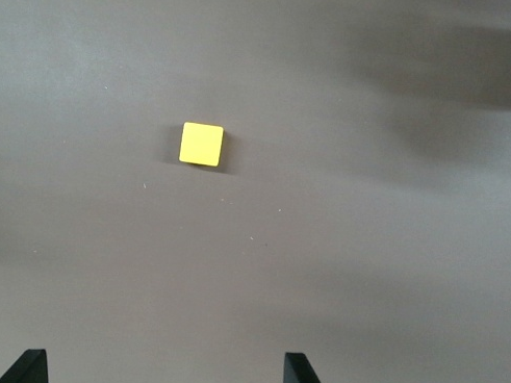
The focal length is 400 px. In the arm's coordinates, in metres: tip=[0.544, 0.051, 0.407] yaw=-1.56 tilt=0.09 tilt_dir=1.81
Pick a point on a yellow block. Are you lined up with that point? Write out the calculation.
Yellow block: pixel (201, 138)
Spot straight below the gripper: (212, 218)
Offset right in the image ≈ -0.012 m
Offset up in the image ≈ 0.109 m
Image right, in the arm's axes = (cos(yaw), sin(yaw)) = (cos(-1.56), sin(-1.56)) = (0.011, -1.000)
Image up, in the arm's axes = (-sin(yaw), cos(yaw)) = (1.000, 0.011)
Move = offset right × image right + offset up × image up = -0.012 × (0.011, -1.000) + 0.109 × (1.000, 0.011) = (0.109, 0.013) m
Goal = tip + move = (0.544, 0.051) + (0.109, 0.013) = (0.653, 0.064) m
Distance to move = √(0.109² + 0.013²) = 0.110 m
Lined up (within 0.02 m)? 0.110 ≥ 0.02, so no
